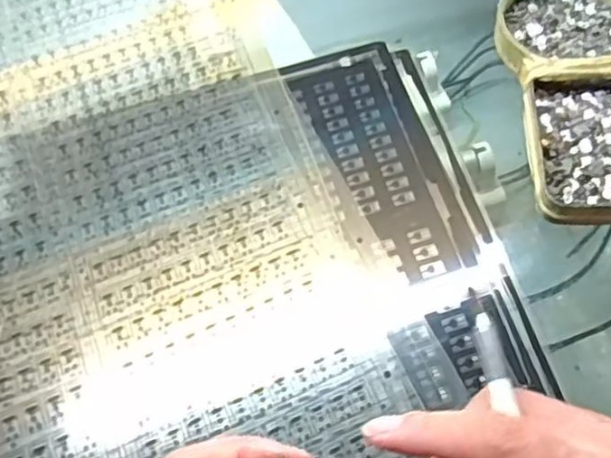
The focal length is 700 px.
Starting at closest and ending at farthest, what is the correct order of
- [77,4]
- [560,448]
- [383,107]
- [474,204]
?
[560,448] < [474,204] < [383,107] < [77,4]

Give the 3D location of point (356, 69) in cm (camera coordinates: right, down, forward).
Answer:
(3.1, -9.6, 41.4)

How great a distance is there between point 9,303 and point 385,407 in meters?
0.188

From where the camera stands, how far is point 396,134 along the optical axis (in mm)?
385

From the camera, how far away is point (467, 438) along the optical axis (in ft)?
0.745

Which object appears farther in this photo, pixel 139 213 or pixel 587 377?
pixel 587 377

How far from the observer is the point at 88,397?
33.0cm

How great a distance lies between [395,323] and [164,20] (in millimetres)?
254

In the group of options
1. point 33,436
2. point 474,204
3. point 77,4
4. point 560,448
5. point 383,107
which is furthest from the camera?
point 77,4

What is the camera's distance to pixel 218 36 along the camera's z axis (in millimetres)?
437

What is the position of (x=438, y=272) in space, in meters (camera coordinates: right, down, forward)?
(0.065, 0.021, 0.338)

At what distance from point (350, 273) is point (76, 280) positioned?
0.441 feet

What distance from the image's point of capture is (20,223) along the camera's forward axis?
38.5cm

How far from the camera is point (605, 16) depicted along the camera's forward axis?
16.02 inches

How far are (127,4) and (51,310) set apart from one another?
0.712 feet

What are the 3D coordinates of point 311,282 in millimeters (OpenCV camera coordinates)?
(4, 25, 344)

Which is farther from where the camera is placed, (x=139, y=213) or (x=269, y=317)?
(x=139, y=213)

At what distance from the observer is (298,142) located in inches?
15.35

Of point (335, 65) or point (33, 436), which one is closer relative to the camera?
point (33, 436)

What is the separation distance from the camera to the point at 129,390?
0.330 m

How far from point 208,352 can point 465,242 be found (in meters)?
0.134

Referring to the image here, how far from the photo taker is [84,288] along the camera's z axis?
0.358m
